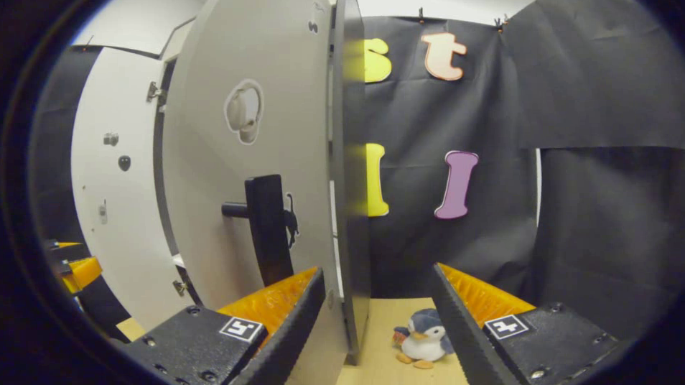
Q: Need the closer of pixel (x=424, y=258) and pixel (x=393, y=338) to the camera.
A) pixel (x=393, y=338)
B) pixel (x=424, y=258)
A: A)
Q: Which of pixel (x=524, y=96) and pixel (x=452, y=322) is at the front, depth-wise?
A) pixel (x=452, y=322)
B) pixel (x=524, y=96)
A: A)
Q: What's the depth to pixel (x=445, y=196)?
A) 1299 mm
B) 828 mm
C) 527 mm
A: B)
